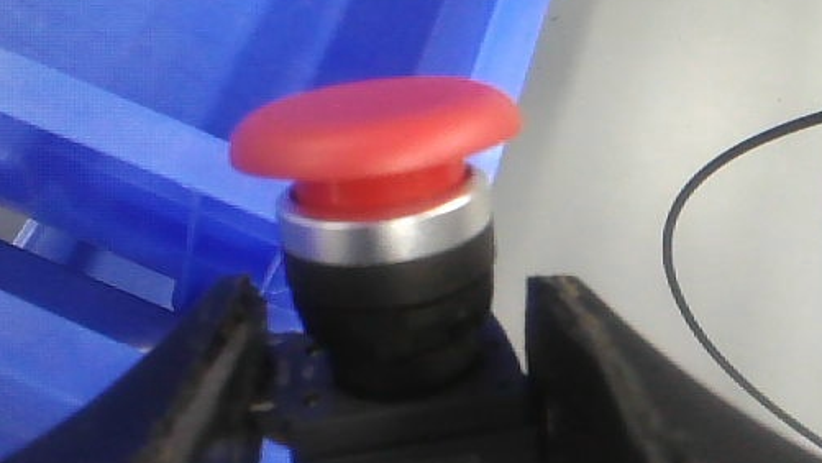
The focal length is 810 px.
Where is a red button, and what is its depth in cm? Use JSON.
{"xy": [376, 148], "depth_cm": 10.3}
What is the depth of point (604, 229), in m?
1.134
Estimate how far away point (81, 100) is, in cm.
19.2
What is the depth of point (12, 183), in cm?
21.4
